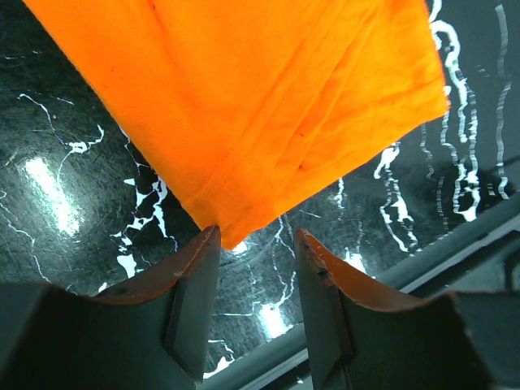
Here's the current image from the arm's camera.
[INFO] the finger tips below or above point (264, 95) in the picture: below
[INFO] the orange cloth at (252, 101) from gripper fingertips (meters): 0.06
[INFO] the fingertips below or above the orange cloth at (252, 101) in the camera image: below
